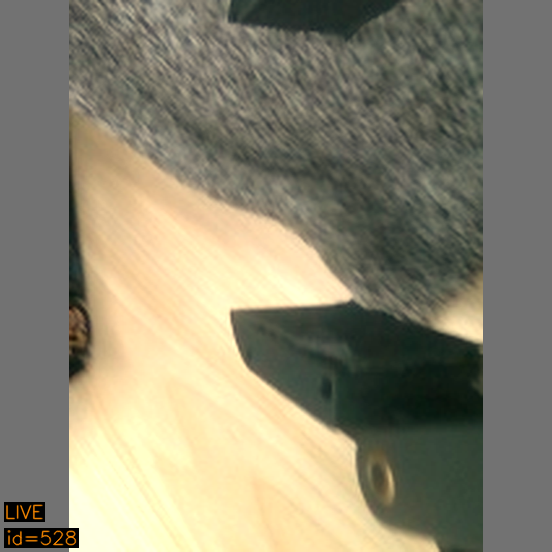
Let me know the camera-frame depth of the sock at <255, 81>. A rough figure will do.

128 millimeters, roughly.

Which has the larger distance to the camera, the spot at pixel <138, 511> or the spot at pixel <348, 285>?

It's the spot at pixel <138, 511>.

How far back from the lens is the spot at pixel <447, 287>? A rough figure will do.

It's roughly 138 millimeters from the lens.

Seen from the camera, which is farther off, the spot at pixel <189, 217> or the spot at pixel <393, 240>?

The spot at pixel <189, 217> is further away.

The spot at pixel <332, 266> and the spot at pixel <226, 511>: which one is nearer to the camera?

Looks like the spot at pixel <332, 266>.

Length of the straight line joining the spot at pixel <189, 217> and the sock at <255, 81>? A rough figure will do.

About 64 millimeters apart.

